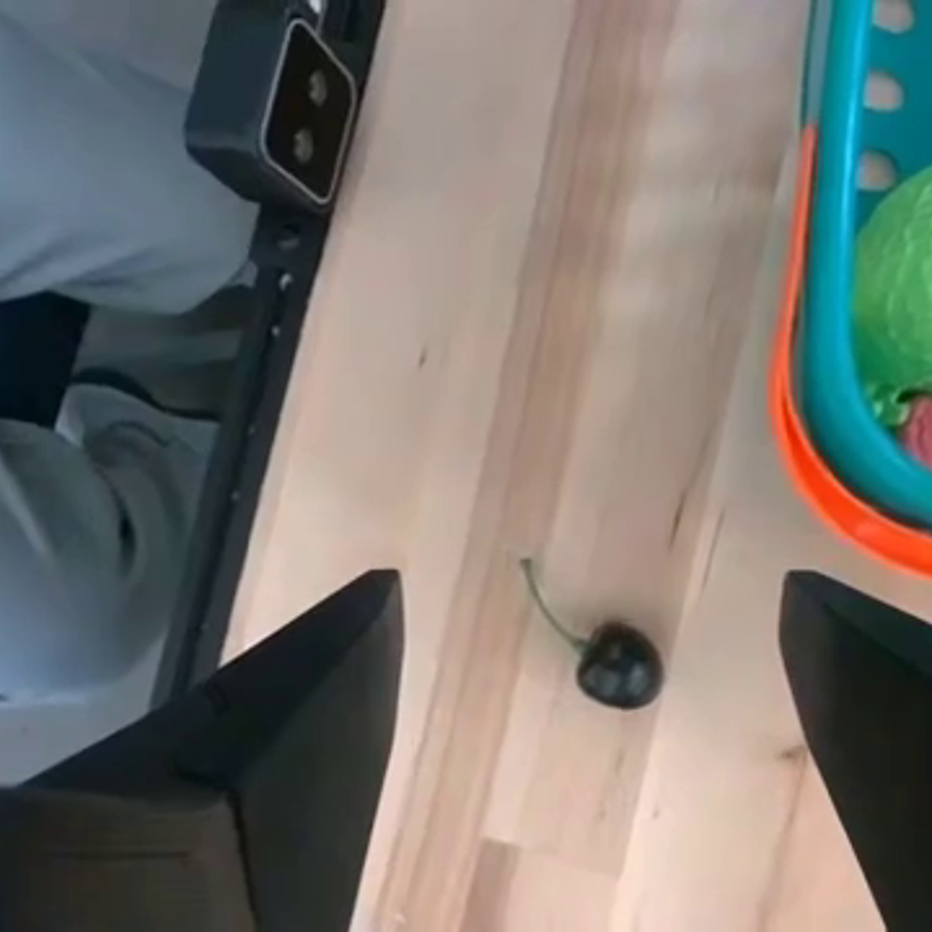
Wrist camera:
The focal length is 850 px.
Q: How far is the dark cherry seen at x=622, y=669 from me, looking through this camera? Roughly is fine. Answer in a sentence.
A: The estimated depth of the dark cherry seen at x=622, y=669 from the camera is 24 centimetres.
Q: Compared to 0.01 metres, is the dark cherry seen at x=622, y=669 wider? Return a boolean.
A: true
